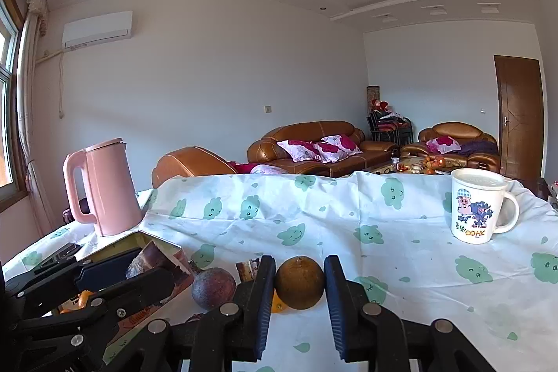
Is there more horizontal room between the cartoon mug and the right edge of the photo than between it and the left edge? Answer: no
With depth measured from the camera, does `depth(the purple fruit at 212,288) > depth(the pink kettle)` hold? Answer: no
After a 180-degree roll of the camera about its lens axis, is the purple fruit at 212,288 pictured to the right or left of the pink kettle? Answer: left
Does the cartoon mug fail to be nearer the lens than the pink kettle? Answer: no
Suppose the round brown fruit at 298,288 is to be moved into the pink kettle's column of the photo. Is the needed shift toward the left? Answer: yes
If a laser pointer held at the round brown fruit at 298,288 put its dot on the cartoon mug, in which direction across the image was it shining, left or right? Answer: right
